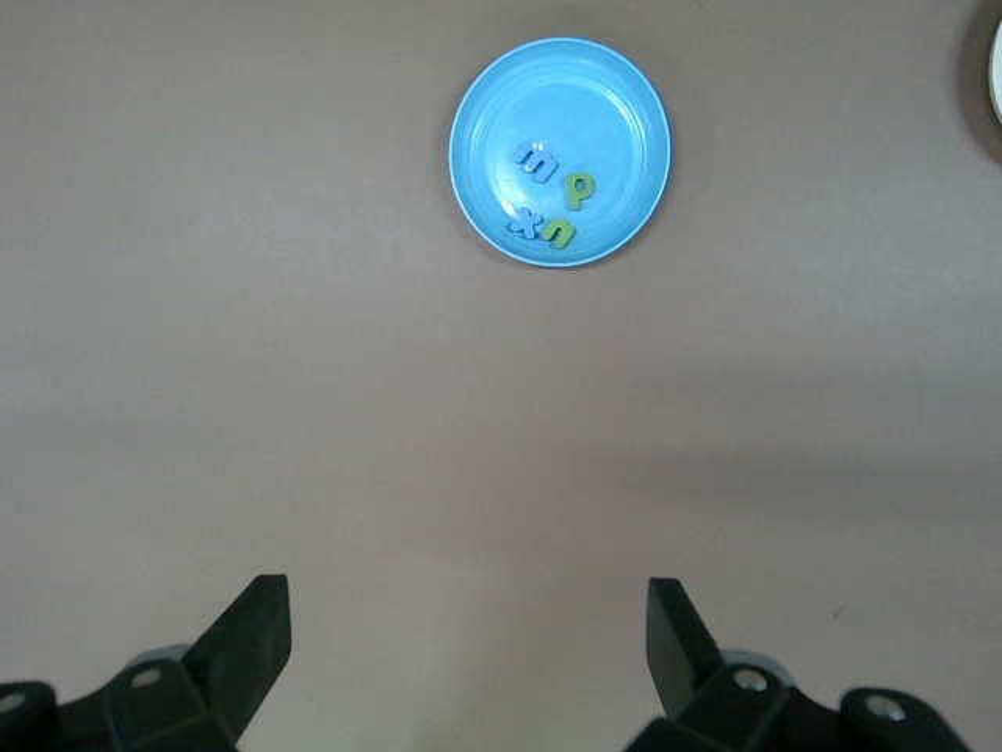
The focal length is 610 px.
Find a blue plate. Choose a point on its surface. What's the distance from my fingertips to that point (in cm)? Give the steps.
Where the fingertips would meet: pixel (467, 612), depth: about 16.4 cm
Blue plate: pixel (634, 118), depth: about 54.6 cm
Ahead = object depth - fingertip depth = 54.6 - 16.4 = 38.2 cm
Right of the fingertips: about 12.7 cm
Down from the fingertips: about -30.1 cm
Total distance = sqrt(ahead^2 + right^2 + down^2) = sqrt(38.2^2 + 12.7^2 + (-30.1)^2) = 50.3 cm
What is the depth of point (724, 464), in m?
0.60
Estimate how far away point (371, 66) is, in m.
0.56
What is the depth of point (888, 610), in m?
0.61
